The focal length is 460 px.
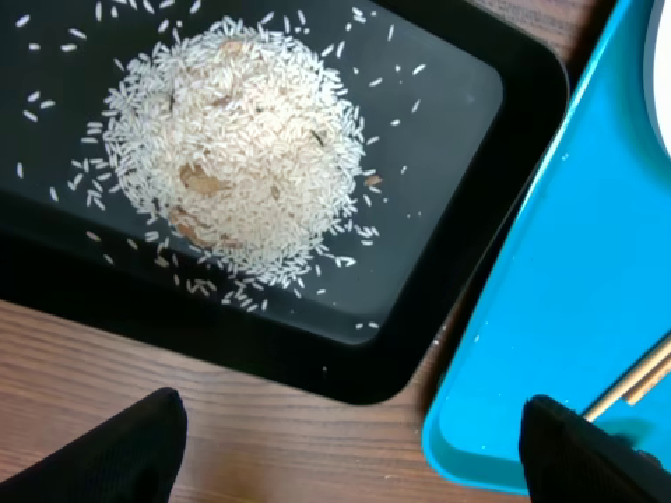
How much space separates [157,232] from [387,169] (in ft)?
0.390

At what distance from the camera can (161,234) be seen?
0.230 meters

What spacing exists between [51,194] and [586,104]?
26.3 cm

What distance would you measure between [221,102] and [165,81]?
0.086 feet

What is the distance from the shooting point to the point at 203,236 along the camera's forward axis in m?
0.228

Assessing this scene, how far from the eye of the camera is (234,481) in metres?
0.303

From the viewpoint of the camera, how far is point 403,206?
233 mm

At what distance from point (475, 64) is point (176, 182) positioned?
0.150 metres

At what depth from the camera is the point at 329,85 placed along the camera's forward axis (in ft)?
0.681

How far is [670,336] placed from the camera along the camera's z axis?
273 millimetres

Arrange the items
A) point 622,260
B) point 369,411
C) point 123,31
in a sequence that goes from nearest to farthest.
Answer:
point 123,31 < point 622,260 < point 369,411

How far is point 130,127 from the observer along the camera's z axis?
0.209 m

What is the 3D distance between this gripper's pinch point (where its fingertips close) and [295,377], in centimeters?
13.9

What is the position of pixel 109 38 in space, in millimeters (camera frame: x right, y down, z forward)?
(-96, -91, 196)

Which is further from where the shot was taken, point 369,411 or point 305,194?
point 369,411

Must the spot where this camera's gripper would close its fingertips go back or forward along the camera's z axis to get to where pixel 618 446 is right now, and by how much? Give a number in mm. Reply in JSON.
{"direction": "back", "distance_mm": 27}

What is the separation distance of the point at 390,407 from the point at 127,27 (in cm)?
24.7

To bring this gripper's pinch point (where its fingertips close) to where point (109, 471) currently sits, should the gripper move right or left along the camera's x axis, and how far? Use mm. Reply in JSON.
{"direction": "left", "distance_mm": 37}

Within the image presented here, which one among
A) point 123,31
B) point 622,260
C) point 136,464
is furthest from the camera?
point 622,260

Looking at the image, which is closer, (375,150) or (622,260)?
(375,150)

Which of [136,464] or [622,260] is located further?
[622,260]

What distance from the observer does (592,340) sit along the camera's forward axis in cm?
27.3

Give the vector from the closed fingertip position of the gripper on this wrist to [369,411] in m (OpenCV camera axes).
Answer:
(0.019, 0.068, 0.192)

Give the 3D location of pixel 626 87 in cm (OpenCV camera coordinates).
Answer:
(14.4, -8.1, 21.6)

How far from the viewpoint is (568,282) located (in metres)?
0.256

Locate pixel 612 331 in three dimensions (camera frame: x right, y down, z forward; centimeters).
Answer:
(17.1, 5.0, 27.1)

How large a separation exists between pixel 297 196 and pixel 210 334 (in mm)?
83
